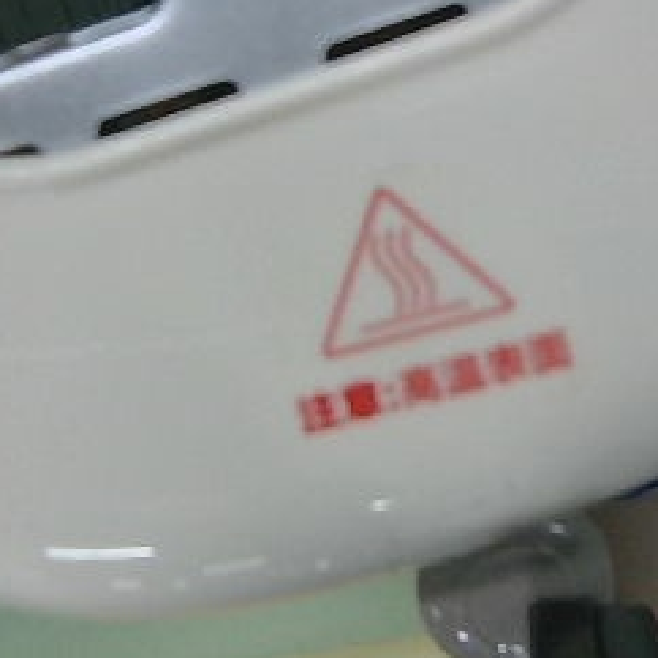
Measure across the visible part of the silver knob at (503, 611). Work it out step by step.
Actual span: about 2.2 cm
Edges: (434, 640), (610, 567)
Span in pixels = sqrt((610 - 434)^2 + (640 - 567)^2) = 191 px
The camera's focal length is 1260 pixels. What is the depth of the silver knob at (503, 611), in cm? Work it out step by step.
Depth = focal length * actual span / span in pixels = 1260 * 2.2 / 191 = 14.5 cm
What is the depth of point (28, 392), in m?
0.115
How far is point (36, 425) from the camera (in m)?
0.116
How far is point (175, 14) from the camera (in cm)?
11.4
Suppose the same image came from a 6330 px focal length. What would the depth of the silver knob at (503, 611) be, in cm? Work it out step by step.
Depth = focal length * actual span / span in pixels = 6330 * 2.2 / 191 = 72.9 cm
